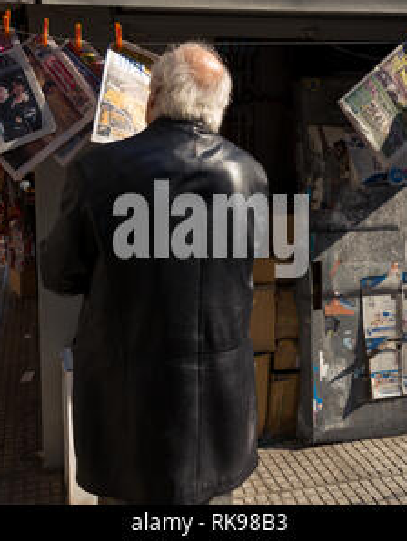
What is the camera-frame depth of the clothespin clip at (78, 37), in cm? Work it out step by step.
Opposite edges: (78, 22), (78, 50)
Actual size parallel to the image plane ~ 12.2 cm
Size in pixels = 50 - 22 = 28 px
Focal length ~ 630 px
Depth = focal length * actual size / size in pixels = 630 * 12.2 / 28 = 274.5 cm
